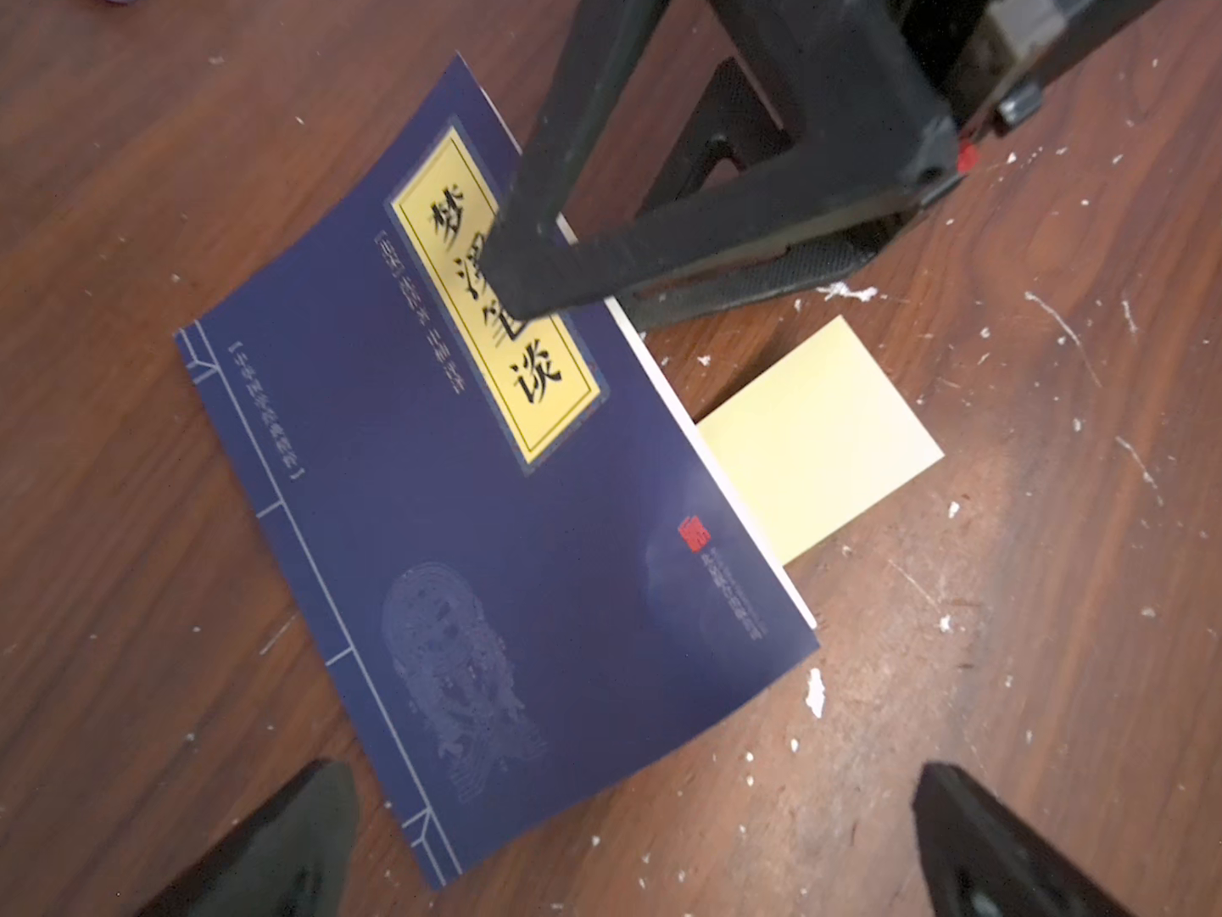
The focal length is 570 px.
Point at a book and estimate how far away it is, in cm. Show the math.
Location: (491, 516)
Edges: (302, 238), (636, 772)
Size in the image = sqrt((636 - 302)^2 + (772 - 238)^2) = 630 px
True size ≈ 18.3 cm
Distance from the camera = focal length * true size / size in the image = 570 * 18.3 / 630 = 16.6 cm
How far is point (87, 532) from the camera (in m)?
0.18
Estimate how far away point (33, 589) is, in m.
0.18
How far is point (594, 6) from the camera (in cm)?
10.1
